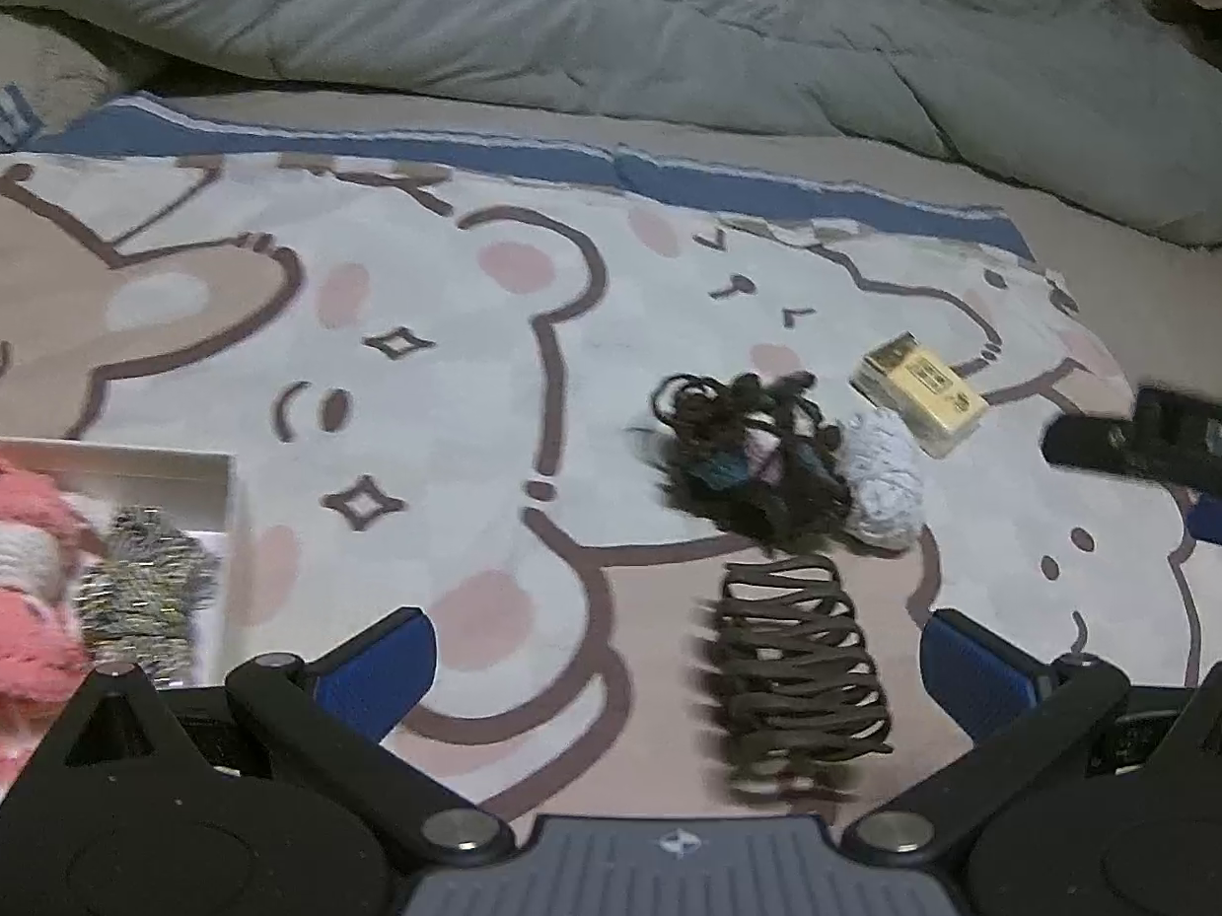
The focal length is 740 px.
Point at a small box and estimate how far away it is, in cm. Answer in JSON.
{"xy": [922, 395], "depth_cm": 41.8}
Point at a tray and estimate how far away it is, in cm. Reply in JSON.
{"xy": [187, 459], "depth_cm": 23.9}
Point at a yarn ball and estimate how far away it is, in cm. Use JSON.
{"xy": [888, 479], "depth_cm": 35.1}
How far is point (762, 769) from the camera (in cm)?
27.0
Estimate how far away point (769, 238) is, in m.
0.51
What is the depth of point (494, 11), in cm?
54.2
